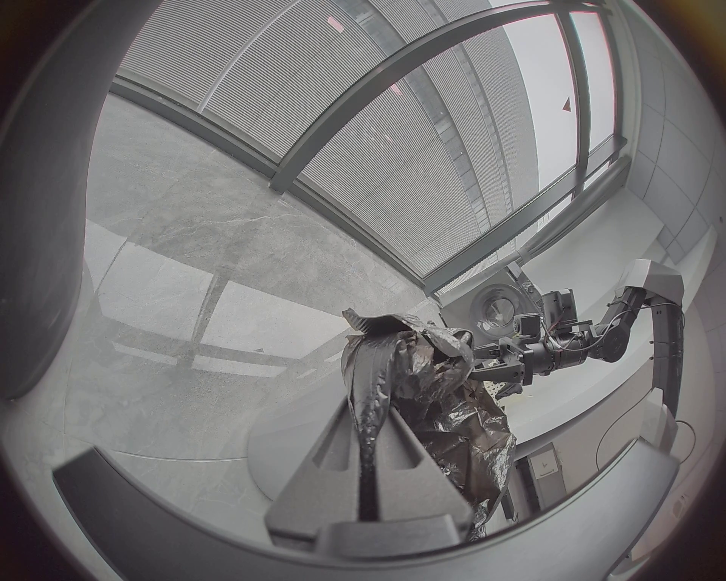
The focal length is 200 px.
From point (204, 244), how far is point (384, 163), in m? 0.824m
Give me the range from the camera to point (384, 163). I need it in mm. 820mm
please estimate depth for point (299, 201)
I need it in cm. 79.0cm
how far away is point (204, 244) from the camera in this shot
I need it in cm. 32.9cm
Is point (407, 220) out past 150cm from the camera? no
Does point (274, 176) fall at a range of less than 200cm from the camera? yes
